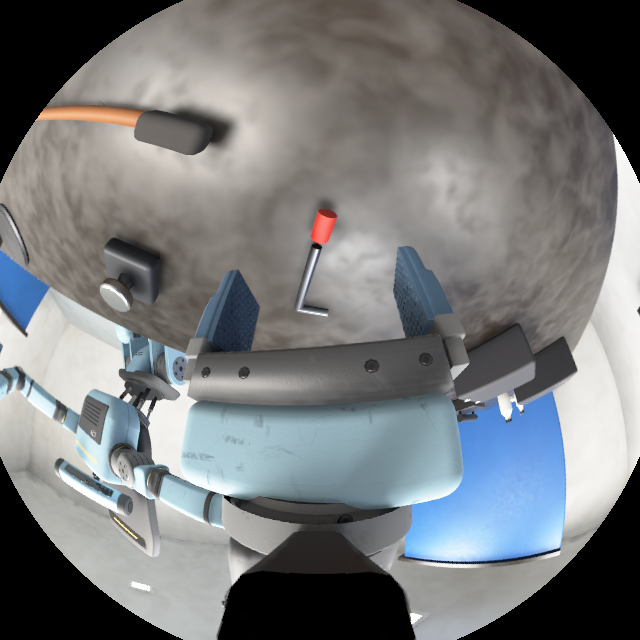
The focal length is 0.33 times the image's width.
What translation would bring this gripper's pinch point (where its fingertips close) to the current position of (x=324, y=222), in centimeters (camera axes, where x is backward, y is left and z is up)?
(-2.0, -0.4, 4.9)

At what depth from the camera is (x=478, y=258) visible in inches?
7.09

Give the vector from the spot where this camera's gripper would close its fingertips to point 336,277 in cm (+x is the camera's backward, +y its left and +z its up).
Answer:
(-8.7, -1.8, 1.9)

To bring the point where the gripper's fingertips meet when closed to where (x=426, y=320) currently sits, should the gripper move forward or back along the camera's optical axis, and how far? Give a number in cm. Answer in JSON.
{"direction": "back", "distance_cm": 5.1}

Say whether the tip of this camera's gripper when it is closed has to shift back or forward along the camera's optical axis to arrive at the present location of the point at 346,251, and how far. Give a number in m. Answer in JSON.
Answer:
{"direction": "forward", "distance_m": 0.060}

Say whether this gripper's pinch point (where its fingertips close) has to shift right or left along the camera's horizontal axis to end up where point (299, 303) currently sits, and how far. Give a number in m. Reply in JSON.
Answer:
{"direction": "left", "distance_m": 0.023}

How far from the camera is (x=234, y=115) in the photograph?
0.086 meters

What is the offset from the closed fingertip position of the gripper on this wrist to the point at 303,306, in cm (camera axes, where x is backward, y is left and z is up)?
(-11.7, 1.9, -1.0)

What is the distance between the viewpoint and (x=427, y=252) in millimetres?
183

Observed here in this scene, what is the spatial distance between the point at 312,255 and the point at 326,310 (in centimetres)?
8.5

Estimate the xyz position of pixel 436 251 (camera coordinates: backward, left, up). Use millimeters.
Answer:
(-181, -117, 69)

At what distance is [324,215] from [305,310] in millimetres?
123

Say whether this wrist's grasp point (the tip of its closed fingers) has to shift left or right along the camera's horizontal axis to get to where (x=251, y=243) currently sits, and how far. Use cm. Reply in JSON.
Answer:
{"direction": "left", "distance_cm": 6.4}

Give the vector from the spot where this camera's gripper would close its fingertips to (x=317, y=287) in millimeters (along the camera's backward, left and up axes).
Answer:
(-99, 2, 10)

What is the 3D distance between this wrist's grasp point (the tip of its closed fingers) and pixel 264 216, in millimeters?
83

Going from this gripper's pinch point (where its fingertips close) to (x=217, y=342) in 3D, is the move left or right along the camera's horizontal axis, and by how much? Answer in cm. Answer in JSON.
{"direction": "left", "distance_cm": 5.0}

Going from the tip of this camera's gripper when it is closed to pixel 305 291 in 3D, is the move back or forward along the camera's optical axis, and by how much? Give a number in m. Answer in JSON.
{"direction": "forward", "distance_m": 0.090}

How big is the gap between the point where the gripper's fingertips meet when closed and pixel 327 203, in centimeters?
7.1

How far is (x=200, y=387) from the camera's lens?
6.7cm
